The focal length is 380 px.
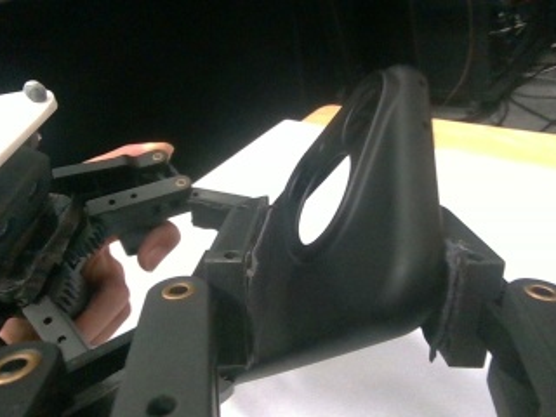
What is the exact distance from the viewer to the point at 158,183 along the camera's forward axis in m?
0.190

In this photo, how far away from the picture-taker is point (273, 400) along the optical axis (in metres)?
0.286

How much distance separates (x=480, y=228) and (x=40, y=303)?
1.113ft

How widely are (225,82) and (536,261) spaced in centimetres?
115.4

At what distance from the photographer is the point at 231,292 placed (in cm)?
7.6

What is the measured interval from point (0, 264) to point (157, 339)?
5.29 inches

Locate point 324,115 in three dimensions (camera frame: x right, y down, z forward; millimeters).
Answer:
(85, -169, 682)

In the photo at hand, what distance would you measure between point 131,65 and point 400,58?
3.220ft

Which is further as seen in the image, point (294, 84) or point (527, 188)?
point (294, 84)

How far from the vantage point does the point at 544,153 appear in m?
0.414

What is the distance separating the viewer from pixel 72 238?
0.592 ft

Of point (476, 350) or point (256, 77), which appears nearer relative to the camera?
point (476, 350)

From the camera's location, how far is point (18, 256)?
0.163m

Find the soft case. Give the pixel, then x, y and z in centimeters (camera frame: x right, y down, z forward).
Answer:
(365, 235), at (2.0, 0.6, 8.7)

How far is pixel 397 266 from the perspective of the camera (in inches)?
3.05

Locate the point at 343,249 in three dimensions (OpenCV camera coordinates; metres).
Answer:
(0.016, 0.010, 0.092)

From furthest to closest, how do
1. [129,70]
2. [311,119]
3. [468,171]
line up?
[129,70], [311,119], [468,171]

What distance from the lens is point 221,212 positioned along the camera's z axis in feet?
0.616
